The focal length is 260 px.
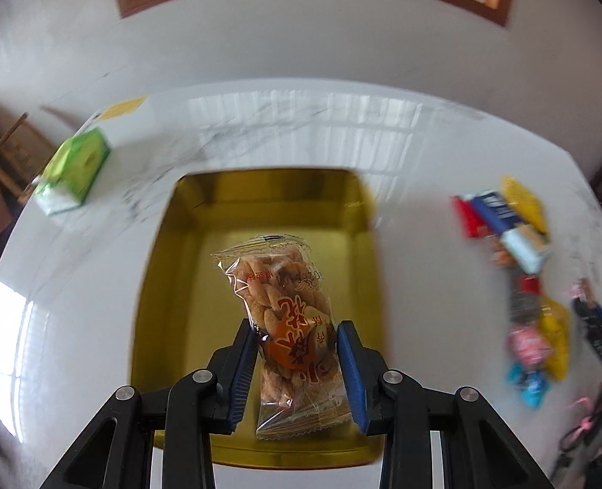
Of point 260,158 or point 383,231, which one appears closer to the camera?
point 383,231

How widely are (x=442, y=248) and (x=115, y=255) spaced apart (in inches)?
14.07

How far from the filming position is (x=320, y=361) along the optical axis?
0.106 metres

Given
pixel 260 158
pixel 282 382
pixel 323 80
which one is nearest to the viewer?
pixel 282 382

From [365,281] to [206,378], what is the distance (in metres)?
0.161

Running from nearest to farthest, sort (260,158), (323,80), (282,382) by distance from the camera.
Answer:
(282,382) < (260,158) < (323,80)

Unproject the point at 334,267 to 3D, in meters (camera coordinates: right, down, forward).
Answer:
(0.030, 0.021, 0.237)

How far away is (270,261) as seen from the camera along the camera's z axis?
12.4 centimetres

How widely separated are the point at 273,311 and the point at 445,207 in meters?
0.256

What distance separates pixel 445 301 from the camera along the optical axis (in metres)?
0.216

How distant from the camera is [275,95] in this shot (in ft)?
1.325

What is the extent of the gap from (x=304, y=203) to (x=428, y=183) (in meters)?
0.161

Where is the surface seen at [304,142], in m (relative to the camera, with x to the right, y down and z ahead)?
(0.005, -0.135, 0.329)

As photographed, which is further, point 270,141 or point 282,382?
point 270,141

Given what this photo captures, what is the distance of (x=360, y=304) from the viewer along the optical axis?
0.703 feet

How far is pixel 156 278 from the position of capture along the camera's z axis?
19.1 cm

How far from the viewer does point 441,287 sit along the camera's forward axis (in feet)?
0.731

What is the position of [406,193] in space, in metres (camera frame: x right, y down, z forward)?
(0.121, -0.059, 0.283)

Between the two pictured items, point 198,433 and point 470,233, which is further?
point 470,233

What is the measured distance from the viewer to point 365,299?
0.686ft

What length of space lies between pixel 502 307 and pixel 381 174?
20.6 cm

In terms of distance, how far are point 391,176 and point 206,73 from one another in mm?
989

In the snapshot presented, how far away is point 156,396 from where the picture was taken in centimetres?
6.5
